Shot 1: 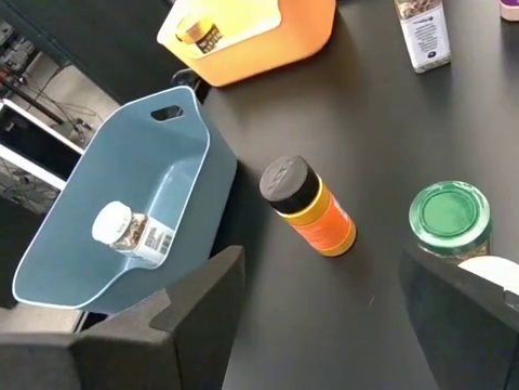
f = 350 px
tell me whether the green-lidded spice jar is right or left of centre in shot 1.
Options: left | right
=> right
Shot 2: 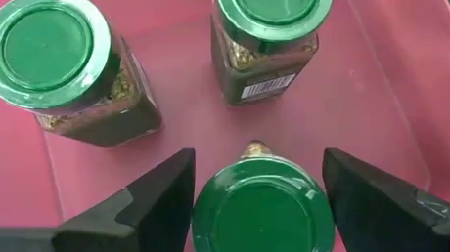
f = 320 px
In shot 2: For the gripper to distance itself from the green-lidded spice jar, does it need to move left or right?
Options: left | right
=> right
